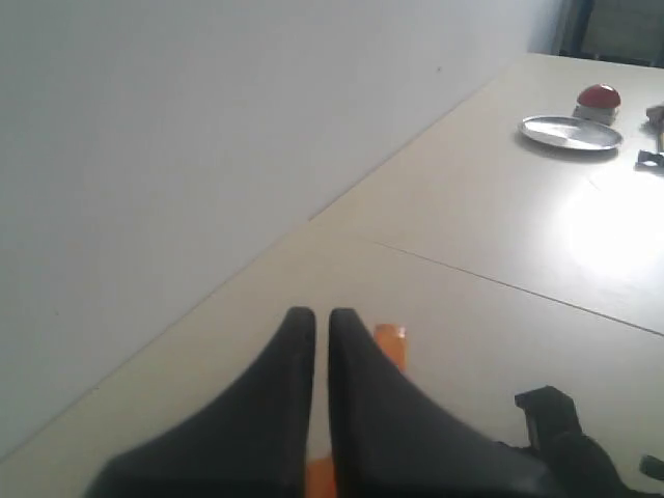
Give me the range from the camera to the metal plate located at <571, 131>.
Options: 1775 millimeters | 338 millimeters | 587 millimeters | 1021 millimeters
1021 millimeters
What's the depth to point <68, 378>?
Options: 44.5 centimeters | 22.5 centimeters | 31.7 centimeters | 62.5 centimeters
44.5 centimeters
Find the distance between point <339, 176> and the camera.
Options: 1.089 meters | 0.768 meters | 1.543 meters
0.768 meters
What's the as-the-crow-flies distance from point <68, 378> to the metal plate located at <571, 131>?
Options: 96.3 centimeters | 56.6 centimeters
96.3 centimeters
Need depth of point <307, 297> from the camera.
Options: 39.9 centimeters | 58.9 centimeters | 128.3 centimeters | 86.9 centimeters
58.9 centimeters
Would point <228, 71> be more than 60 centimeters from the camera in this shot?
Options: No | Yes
No
